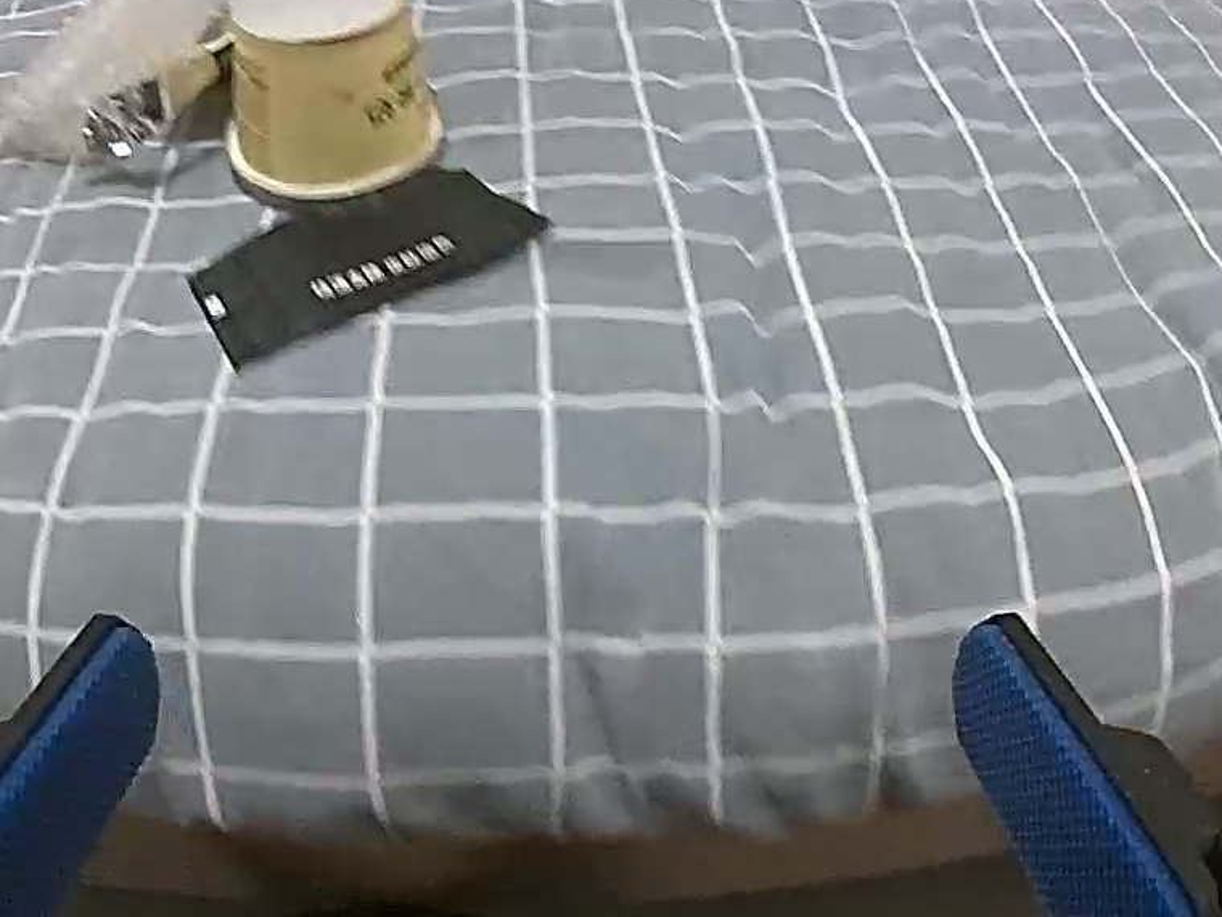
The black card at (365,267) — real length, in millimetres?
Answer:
115mm
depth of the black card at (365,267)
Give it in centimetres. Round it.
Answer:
33cm
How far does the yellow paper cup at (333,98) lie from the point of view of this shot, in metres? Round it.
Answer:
0.33m
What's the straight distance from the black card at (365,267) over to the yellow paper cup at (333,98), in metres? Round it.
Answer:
0.06m
